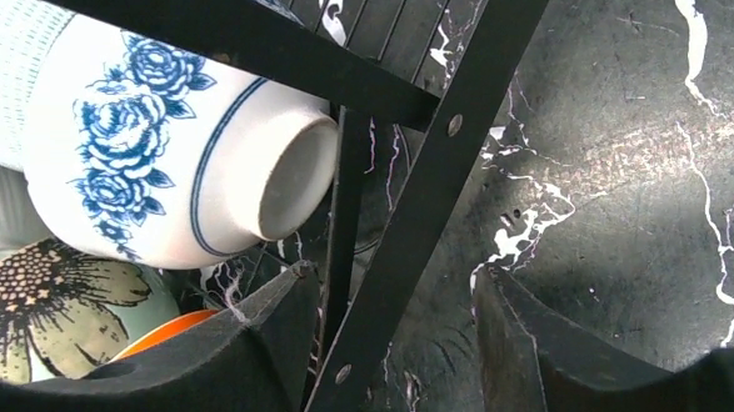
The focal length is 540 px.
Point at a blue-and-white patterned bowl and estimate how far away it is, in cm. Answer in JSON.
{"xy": [179, 149], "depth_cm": 15.6}
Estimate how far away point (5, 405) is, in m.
0.04
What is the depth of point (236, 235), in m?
0.19
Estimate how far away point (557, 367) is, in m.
0.07
